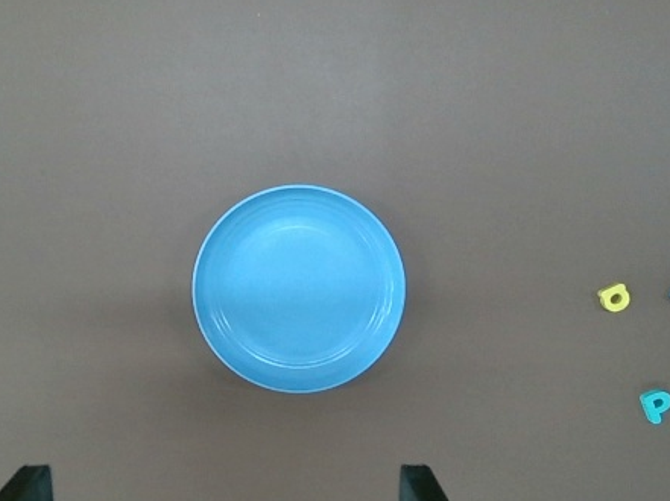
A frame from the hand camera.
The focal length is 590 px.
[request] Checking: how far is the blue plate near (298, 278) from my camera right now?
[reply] 22.2 inches.
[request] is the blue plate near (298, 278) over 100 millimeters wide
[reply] Yes.
